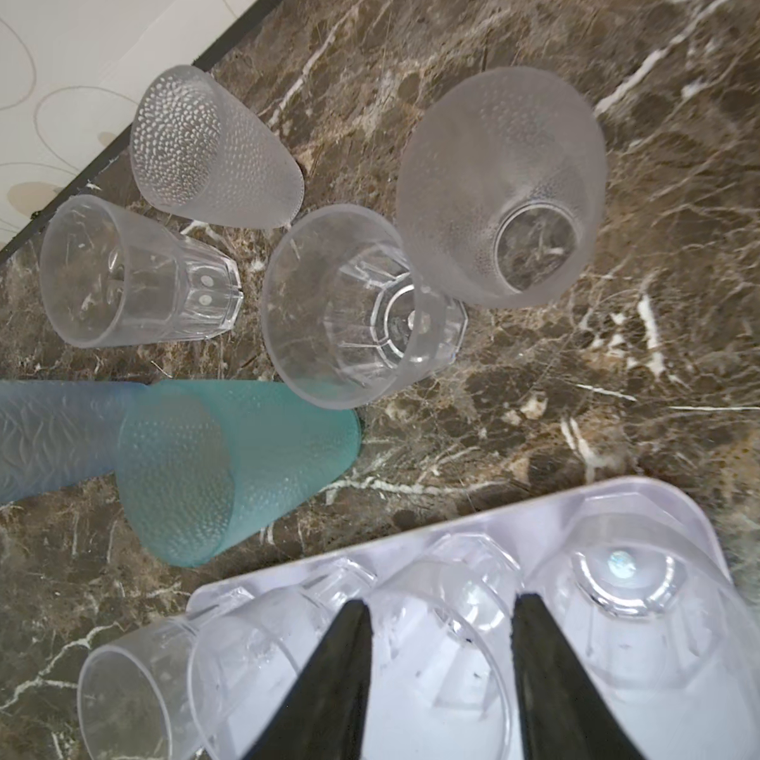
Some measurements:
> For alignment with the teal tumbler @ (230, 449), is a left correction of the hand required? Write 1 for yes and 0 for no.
1
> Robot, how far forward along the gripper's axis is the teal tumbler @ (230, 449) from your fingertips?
Approximately 8.8 cm.
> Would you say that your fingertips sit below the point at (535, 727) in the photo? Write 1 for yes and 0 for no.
0.
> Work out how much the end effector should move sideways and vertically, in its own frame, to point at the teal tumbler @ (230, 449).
Left 8.8 cm, then down 2.0 cm.
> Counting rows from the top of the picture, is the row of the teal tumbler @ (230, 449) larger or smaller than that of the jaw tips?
Smaller.
